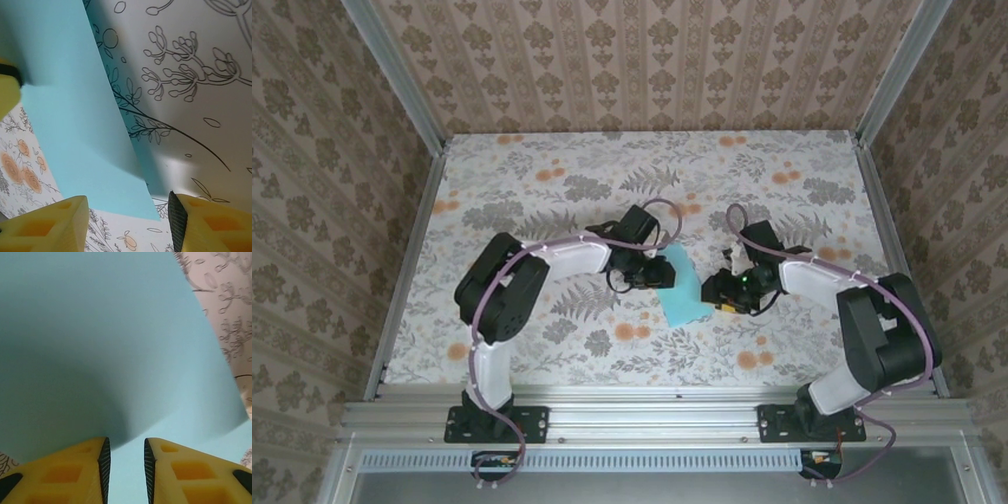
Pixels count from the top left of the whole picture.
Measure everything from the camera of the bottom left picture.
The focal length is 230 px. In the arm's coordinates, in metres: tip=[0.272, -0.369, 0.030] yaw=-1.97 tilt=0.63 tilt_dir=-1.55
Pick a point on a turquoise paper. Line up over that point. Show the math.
Turquoise paper: pixel (69, 329)
Where the gripper would land: (113, 435)
Offset right in the picture ≈ -0.017 m
Offset up in the picture ≈ 0.049 m
Picture right, in the arm's axes = (cos(yaw), sin(yaw)) = (cos(-1.97), sin(-1.97)) = (-0.389, -0.921)
Picture up, in the arm's axes = (-sin(yaw), cos(yaw)) = (0.921, -0.389)
Move = offset right · picture right + offset up · picture up = -0.017 · (-0.389, -0.921) + 0.049 · (0.921, -0.389) = (0.052, -0.003) m
New position = tip + move = (0.272, -0.369) + (0.052, -0.003) = (0.324, -0.372) m
Length of the move = √(0.052² + (-0.003)²) = 0.052 m
Already lined up (within 0.02 m)? 0.052 ≥ 0.02, so no
